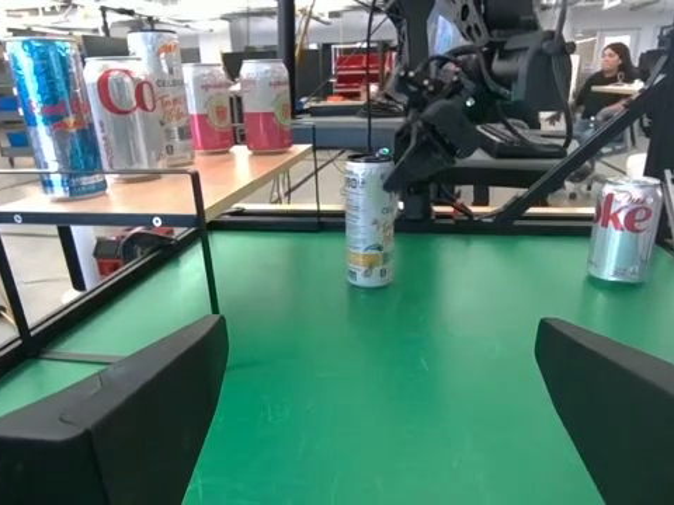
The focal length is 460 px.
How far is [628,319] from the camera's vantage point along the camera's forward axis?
458 millimetres

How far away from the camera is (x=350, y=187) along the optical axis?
20.36 inches

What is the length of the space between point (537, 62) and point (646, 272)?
299 mm

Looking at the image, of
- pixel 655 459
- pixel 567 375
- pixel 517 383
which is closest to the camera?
pixel 655 459

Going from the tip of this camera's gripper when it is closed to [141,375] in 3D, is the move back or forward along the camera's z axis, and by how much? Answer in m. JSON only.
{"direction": "back", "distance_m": 0.036}

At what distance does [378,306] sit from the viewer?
1.661 ft

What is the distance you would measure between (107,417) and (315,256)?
59.9cm

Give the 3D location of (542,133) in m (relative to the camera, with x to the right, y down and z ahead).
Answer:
(0.513, -0.296, 1.125)

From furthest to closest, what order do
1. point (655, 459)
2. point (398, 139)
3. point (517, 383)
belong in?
point (398, 139), point (517, 383), point (655, 459)

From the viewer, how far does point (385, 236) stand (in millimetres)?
532

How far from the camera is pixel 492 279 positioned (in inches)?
21.95

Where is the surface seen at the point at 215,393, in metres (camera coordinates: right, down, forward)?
(-0.026, 0.031, 0.098)

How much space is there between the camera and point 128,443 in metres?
0.07

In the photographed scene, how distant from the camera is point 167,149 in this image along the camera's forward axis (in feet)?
1.67

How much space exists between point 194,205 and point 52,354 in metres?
0.22

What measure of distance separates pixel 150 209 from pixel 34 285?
8.755 ft

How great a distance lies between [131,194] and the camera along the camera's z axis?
0.42 meters

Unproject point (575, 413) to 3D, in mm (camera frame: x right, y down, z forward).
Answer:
(49, 33, 92)

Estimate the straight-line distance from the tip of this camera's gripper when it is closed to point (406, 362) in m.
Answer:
0.31

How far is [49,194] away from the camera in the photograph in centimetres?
40.8

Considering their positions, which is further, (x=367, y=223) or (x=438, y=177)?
(x=438, y=177)

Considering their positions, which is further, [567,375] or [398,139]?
[398,139]

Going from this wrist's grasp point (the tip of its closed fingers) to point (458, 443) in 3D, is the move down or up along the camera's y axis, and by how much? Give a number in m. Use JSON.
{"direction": "down", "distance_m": 0.113}

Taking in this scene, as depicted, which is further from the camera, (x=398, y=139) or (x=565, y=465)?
(x=398, y=139)

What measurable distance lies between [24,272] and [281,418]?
300.1cm

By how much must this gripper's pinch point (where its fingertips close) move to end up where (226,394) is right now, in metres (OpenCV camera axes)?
(-0.102, 0.097, 0.264)

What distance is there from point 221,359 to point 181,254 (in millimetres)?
620
